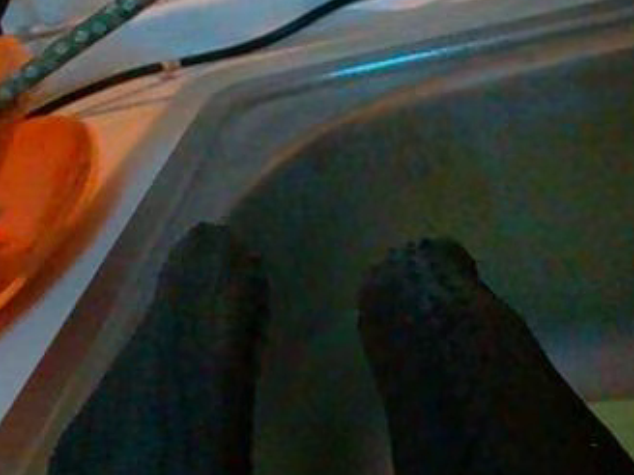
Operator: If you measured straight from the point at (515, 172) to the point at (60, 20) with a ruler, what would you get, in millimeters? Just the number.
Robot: 276
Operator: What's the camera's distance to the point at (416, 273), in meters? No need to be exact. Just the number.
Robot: 0.09
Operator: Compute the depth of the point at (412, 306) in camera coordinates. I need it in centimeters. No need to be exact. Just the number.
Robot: 9
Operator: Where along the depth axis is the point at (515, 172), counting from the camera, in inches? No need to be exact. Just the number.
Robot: 13
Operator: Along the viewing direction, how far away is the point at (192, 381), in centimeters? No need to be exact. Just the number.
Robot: 7
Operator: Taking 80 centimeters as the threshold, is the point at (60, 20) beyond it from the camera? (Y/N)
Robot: N
